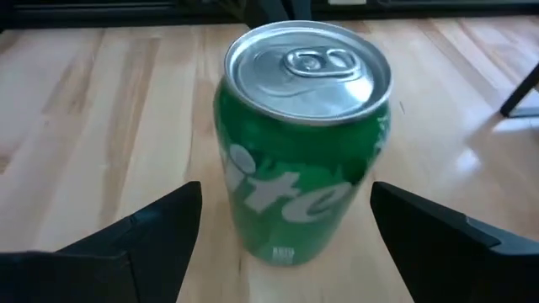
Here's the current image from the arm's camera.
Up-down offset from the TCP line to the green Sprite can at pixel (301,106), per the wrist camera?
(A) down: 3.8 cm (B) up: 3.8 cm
B
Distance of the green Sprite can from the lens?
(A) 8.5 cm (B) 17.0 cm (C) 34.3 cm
A
